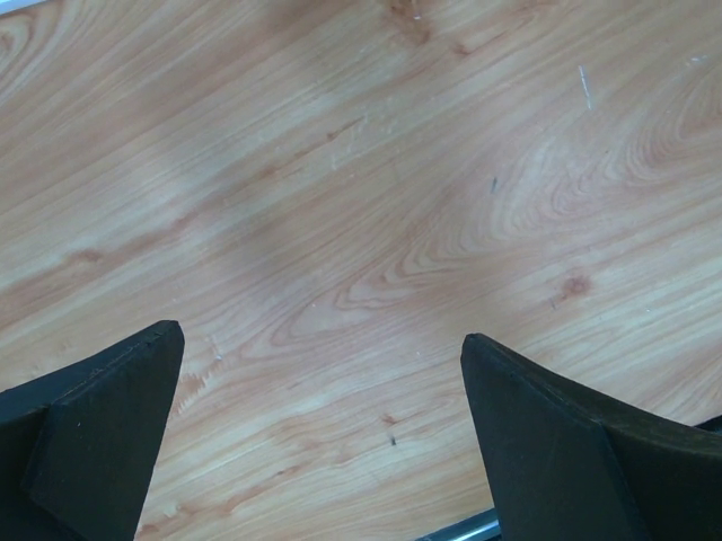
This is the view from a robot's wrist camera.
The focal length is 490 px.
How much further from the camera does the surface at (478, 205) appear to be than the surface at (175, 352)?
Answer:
4.9 inches
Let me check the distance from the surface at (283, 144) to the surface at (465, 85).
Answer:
3.8 inches
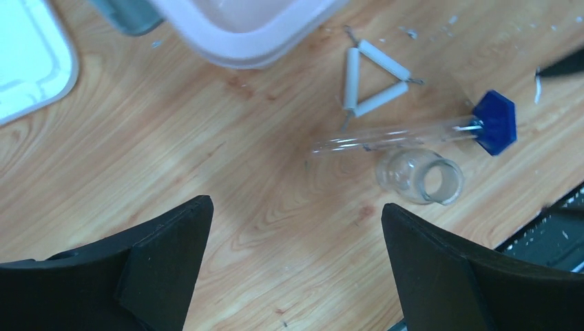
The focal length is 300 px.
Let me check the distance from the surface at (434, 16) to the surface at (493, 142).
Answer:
5.0 inches
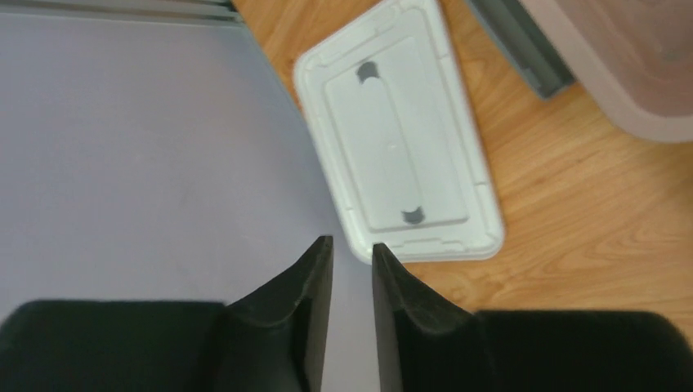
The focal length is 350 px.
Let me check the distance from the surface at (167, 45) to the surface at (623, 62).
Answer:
20.3 inches
